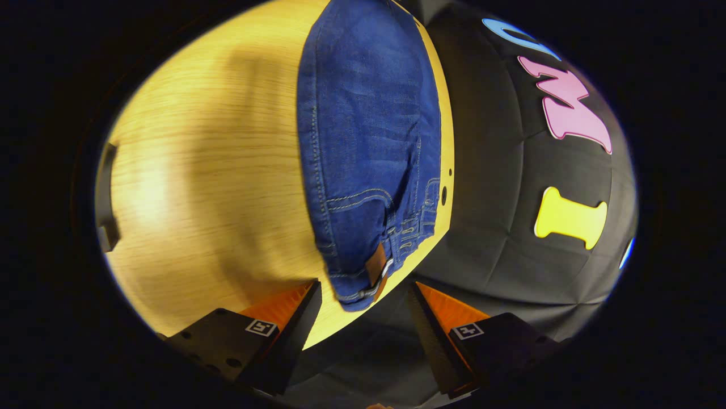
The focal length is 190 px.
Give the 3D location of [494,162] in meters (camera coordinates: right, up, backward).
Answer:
(0.409, 0.153, -0.415)

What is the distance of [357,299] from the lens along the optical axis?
0.500 ft

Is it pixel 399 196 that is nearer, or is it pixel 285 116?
pixel 285 116

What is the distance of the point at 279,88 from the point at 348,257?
0.15 meters

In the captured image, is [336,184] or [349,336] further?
[349,336]

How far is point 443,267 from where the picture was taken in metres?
0.58

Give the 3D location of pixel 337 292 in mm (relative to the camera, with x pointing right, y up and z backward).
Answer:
(-21, -90, -144)

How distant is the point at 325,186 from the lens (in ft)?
0.38

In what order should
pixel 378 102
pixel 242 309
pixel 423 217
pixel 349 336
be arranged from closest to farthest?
1. pixel 242 309
2. pixel 378 102
3. pixel 423 217
4. pixel 349 336

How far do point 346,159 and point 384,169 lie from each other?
0.05 m

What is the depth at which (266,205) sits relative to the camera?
0.09 m

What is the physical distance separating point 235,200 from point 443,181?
1.401 feet

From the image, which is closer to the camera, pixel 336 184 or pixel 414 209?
pixel 336 184

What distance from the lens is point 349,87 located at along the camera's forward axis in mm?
111

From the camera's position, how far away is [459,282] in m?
0.53

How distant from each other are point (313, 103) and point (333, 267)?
0.465ft

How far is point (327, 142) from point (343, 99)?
0.04 m

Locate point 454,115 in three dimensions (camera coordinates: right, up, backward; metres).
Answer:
(0.326, 0.357, -0.478)

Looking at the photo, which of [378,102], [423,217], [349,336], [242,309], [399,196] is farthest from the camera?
[349,336]

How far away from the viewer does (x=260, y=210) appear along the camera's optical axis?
91 mm

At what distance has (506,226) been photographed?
404 millimetres

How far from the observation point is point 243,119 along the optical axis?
7.1cm
